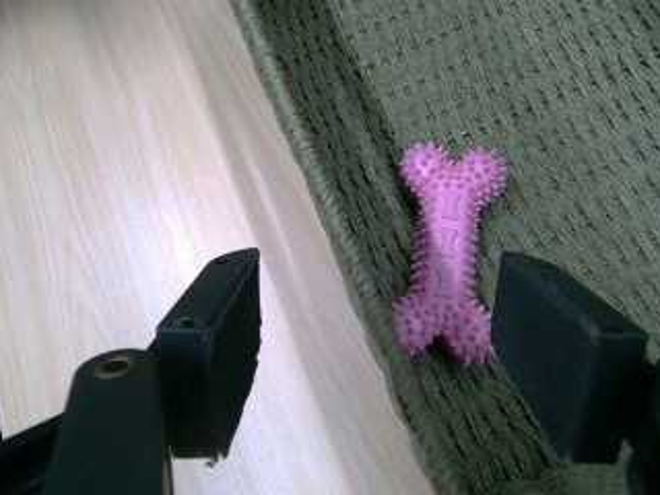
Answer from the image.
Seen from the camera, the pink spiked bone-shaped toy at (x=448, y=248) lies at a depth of 22.7 centimetres.
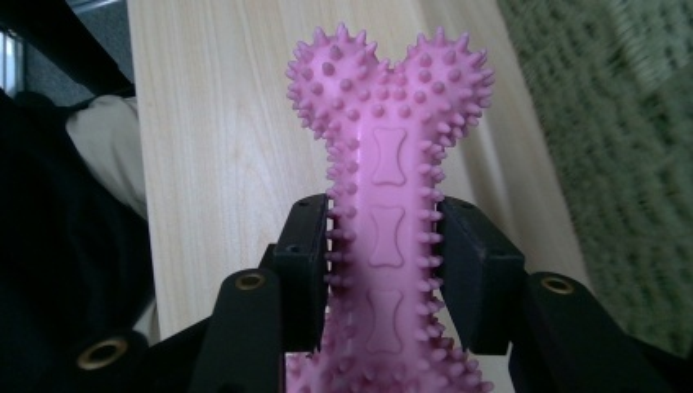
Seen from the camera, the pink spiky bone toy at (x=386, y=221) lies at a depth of 7.7 centimetres.
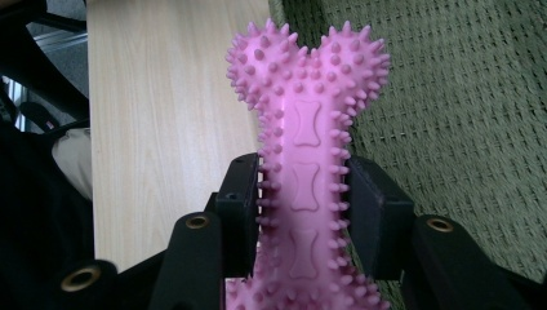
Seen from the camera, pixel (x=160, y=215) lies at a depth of 28.9 centimetres.
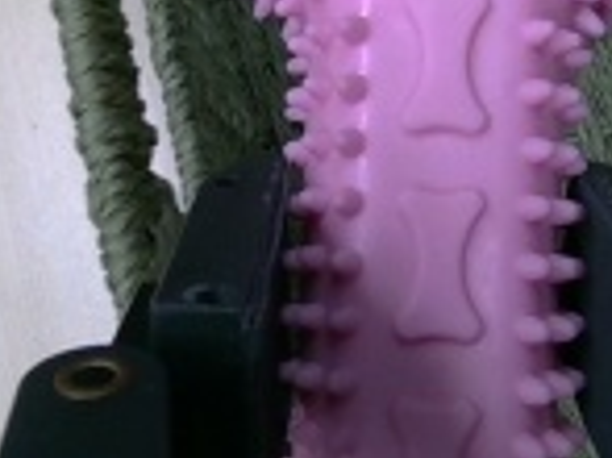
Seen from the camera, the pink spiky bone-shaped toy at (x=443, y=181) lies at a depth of 7.7 centimetres.
